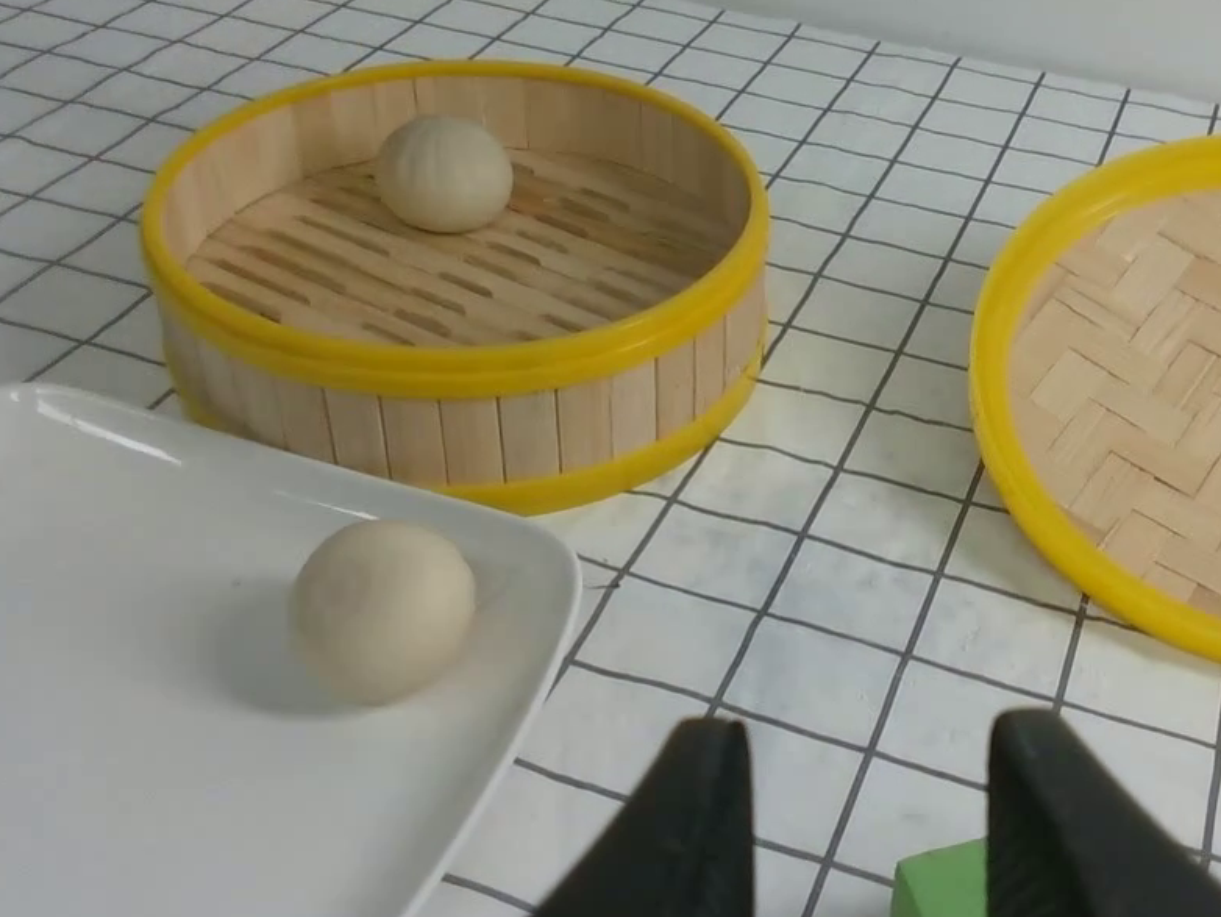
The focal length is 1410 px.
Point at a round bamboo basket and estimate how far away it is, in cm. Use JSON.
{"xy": [512, 361], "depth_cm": 44.0}
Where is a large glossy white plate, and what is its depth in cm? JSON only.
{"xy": [97, 811], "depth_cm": 37.3}
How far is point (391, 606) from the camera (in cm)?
38.3
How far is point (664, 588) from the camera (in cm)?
45.4
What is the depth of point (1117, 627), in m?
0.453
